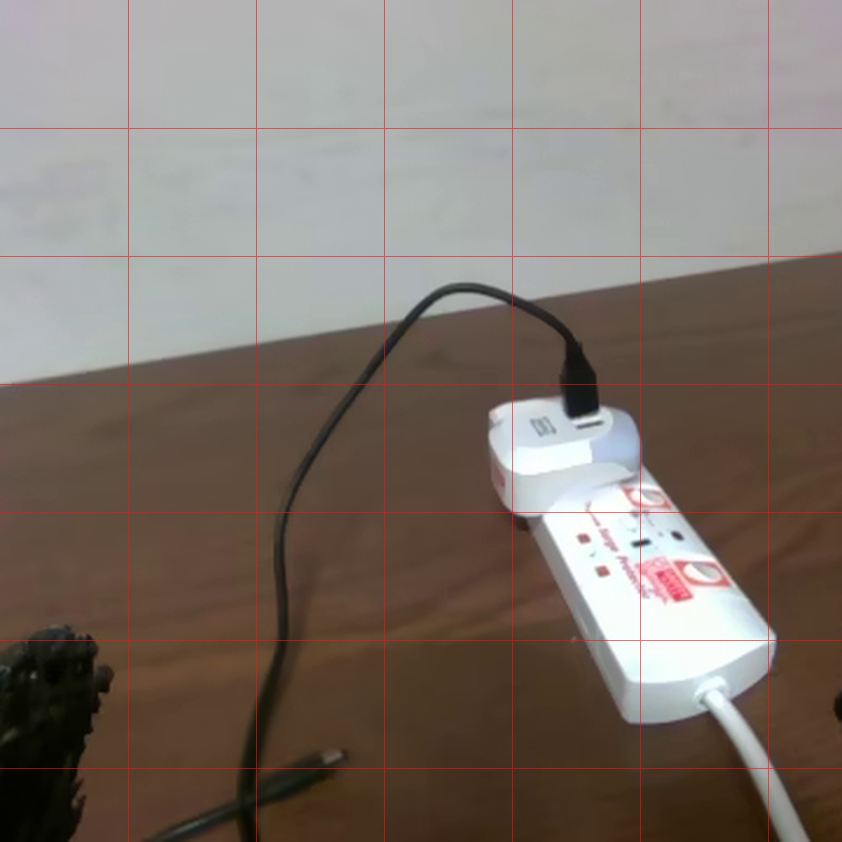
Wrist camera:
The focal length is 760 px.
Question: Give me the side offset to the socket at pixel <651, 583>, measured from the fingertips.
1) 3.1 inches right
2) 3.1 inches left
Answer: 1) 3.1 inches right

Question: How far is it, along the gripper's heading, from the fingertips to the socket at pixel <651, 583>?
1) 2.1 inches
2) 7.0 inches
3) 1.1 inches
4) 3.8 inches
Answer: 2) 7.0 inches

